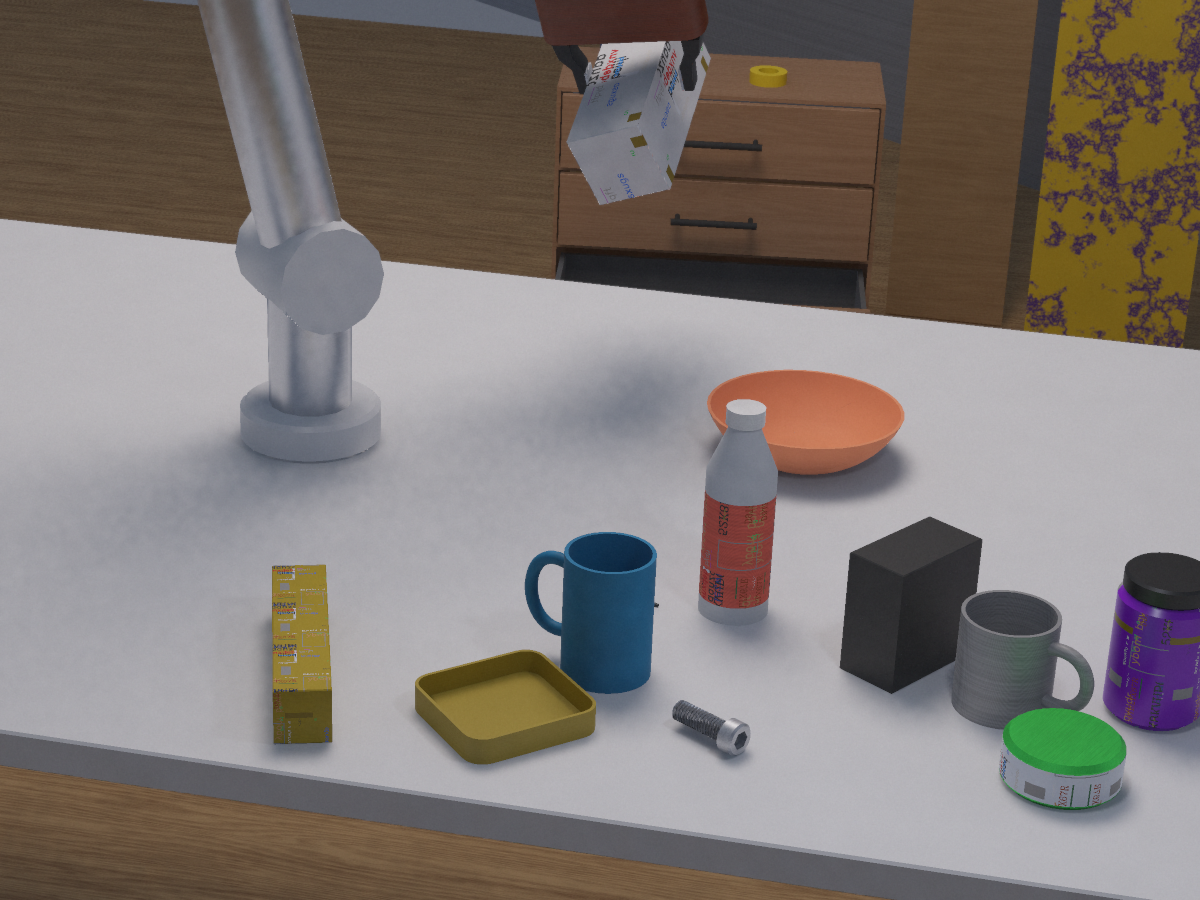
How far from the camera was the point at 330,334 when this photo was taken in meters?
2.121

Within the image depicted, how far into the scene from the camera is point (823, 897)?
299.3cm

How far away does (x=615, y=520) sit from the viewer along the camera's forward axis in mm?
2061

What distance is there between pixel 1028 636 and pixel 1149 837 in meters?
0.170

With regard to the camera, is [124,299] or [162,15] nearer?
[124,299]

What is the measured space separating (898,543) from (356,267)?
55.3cm

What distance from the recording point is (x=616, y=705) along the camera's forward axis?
5.857 ft

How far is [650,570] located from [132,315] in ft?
2.818

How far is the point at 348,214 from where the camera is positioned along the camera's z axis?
5195 millimetres

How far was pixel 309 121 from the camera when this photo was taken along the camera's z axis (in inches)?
80.31

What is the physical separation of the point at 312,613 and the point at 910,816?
1.515 ft

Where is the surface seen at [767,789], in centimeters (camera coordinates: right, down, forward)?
(11.5, 23.3, 169.0)

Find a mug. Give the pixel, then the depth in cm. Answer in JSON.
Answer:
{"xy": [1011, 658], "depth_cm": 175.0}

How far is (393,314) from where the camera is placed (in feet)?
8.094

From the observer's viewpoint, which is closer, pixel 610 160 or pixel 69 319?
pixel 610 160

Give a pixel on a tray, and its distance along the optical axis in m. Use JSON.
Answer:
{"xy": [504, 706], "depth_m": 1.772}

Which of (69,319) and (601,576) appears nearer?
(601,576)

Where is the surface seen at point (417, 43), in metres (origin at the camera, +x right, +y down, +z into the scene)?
(-0.478, -1.064, 6.435)

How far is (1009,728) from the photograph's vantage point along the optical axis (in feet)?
5.604
